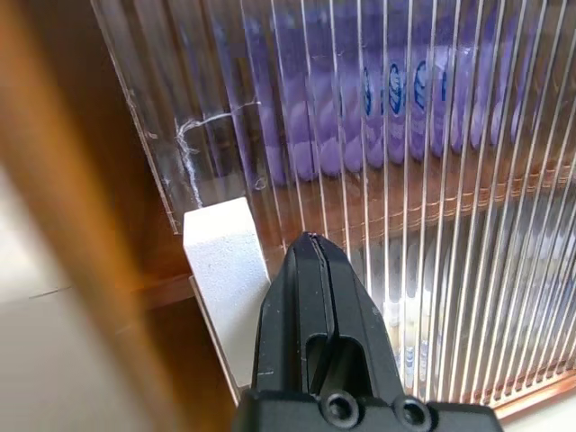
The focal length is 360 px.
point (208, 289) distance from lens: 9.0 cm
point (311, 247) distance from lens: 10.0 cm
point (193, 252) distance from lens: 8.9 cm
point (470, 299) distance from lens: 20.3 cm
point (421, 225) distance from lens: 15.8 cm
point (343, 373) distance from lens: 7.1 cm
